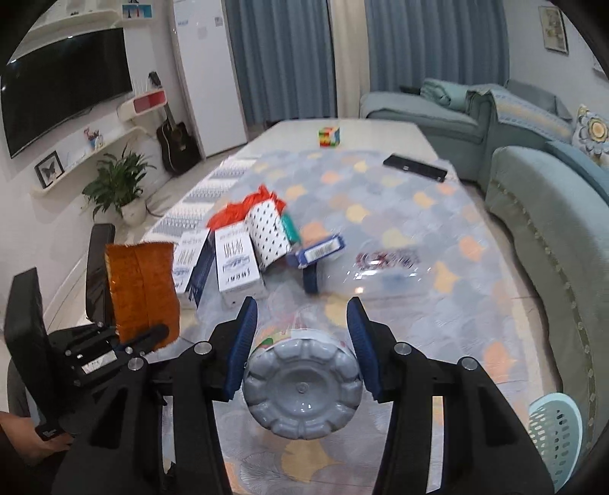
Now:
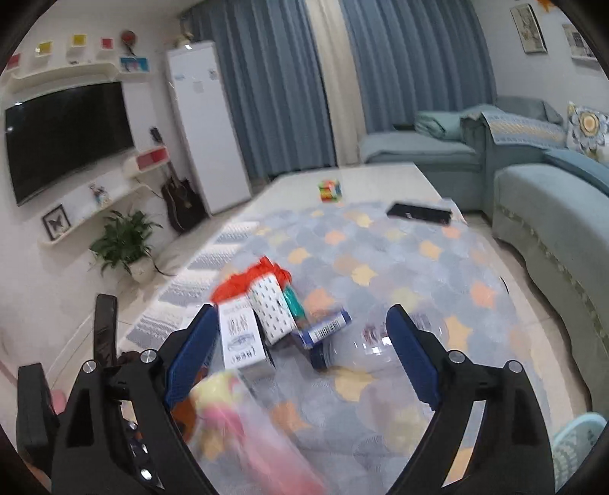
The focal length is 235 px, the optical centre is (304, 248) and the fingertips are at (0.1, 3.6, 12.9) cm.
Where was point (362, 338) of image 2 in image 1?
[354, 265]
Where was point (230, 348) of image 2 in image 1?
[225, 270]
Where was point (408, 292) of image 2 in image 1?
[399, 234]
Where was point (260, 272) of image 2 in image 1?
[257, 200]
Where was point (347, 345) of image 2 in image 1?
[339, 271]
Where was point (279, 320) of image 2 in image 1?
[274, 243]
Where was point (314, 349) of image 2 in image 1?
[307, 270]
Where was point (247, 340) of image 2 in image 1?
[242, 262]
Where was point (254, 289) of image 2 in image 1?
[251, 214]
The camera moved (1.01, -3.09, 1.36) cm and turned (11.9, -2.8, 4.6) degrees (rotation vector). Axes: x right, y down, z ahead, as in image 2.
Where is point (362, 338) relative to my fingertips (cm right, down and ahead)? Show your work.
Match in image 1: (354, 265)
Lens distortion: too large to triangulate
Depth by eye ≈ 22.7 cm
Right of the camera ≈ 6.0 cm
Down from the camera ≈ 9.4 cm
From the fingertips = (right, down, depth) − fingertips = (6.0, 9.4, 22.7) − (0.1, 3.6, 12.9) = (5.9, 5.8, 9.8) cm
Between the fingers? no
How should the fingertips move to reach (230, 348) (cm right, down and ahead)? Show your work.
Match in image 1: (225, 270)
Lens distortion: too large to triangulate
Depth by eye ≈ 25.9 cm
Right of the camera ≈ -9.1 cm
Down from the camera ≈ 12.3 cm
From the fingertips = (right, down, depth) − fingertips = (-9.1, 12.3, 25.9) − (0.1, 3.6, 12.9) = (-9.2, 8.7, 13.0) cm
Between the fingers? no
